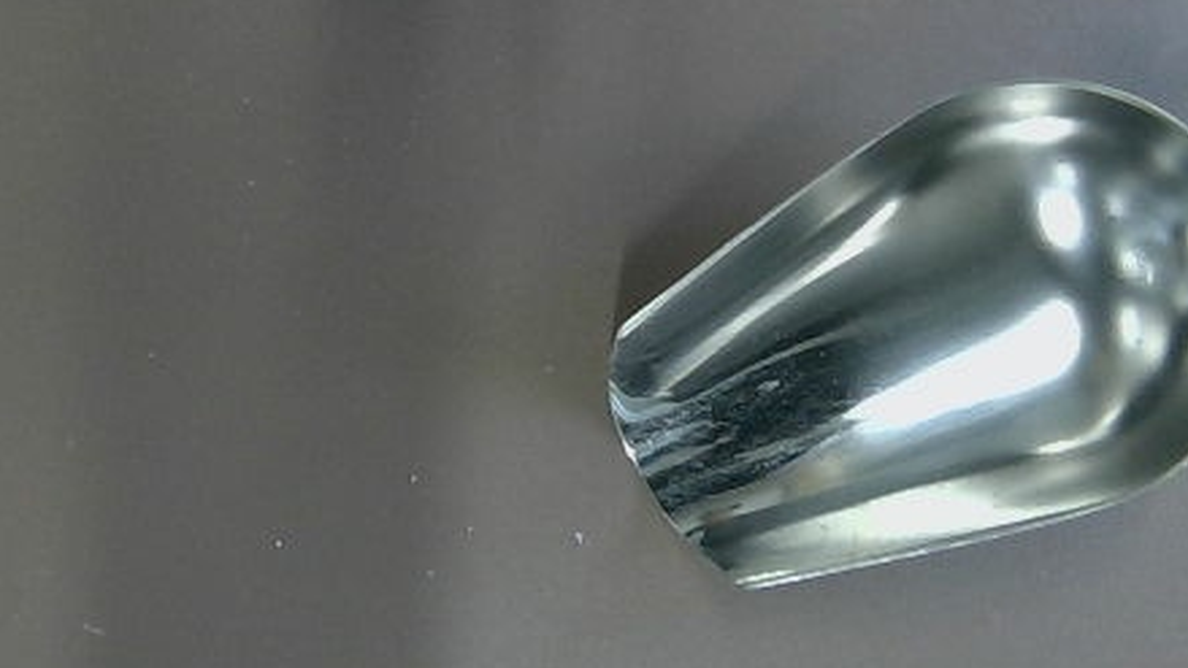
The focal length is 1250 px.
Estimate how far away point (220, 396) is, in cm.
31.0
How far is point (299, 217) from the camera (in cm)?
30.8
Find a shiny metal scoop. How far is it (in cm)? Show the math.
Pixel: (975, 315)
Edge pixels: (1014, 84), (1118, 498)
Apparent span = √((1118 - 1014)² + (498 - 84)²) = 427 px
Actual span ≈ 9.6 cm
Depth = focal length × actual span / apparent span = 1250 × 9.6 / 427 = 28.1 cm
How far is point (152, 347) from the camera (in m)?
0.309
